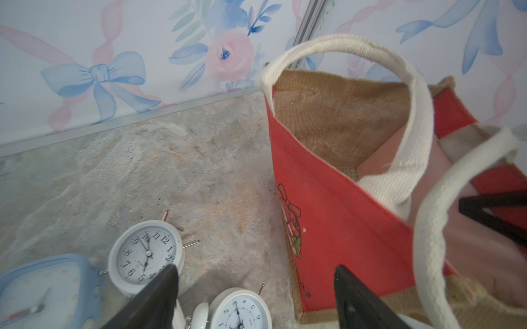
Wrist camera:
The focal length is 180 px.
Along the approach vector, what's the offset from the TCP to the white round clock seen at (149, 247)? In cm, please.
10.9 centimeters

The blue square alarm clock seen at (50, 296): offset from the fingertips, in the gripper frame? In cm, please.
22.3 centimeters to the left / 11.5 centimeters down / 5.5 centimeters forward

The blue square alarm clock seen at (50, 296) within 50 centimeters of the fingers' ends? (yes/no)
Yes

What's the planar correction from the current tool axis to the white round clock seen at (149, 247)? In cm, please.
14.4 centimeters to the left / 10.8 centimeters down

